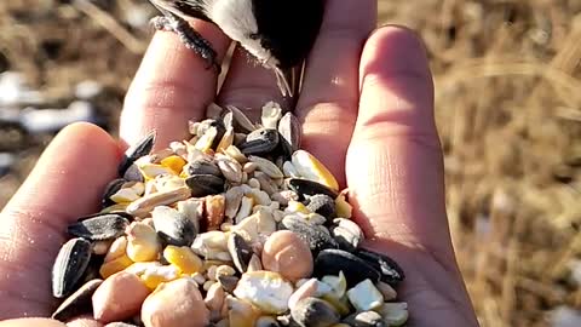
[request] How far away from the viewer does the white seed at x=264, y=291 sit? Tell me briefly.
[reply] 0.273 m from the camera.
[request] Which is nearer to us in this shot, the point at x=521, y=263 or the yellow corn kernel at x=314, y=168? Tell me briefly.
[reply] The yellow corn kernel at x=314, y=168 is closest.
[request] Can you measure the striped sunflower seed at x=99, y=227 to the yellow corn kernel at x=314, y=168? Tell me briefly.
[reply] Somewhere around 0.042 m.
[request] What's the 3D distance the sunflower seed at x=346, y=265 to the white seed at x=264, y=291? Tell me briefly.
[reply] It comes to 0.017 m.
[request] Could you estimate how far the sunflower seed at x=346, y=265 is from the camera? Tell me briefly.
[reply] It's about 0.281 m away.
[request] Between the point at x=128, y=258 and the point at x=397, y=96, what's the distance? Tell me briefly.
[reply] About 0.064 m, straight-line.
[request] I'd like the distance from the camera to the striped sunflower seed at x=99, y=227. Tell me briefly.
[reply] Maybe 0.291 m.
